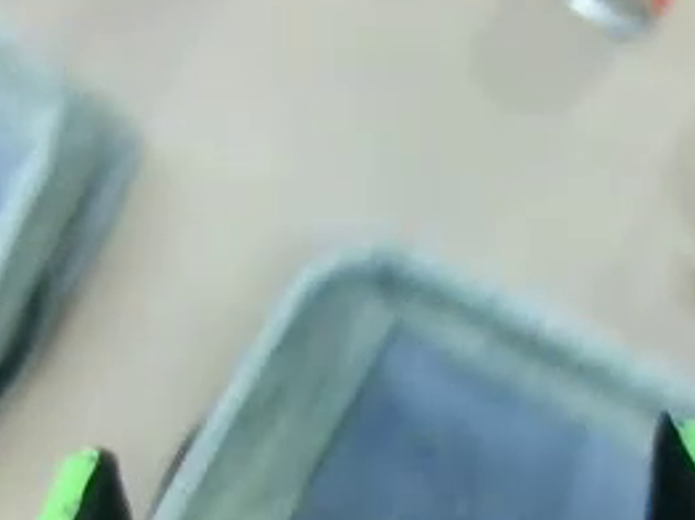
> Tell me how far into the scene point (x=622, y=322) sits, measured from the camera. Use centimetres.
35.9cm
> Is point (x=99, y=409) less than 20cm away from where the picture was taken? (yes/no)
No
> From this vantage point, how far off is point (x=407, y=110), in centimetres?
37.0cm
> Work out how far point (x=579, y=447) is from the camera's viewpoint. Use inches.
13.5in
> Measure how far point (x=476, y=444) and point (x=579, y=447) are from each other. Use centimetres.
3.8cm
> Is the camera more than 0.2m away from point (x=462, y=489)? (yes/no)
Yes
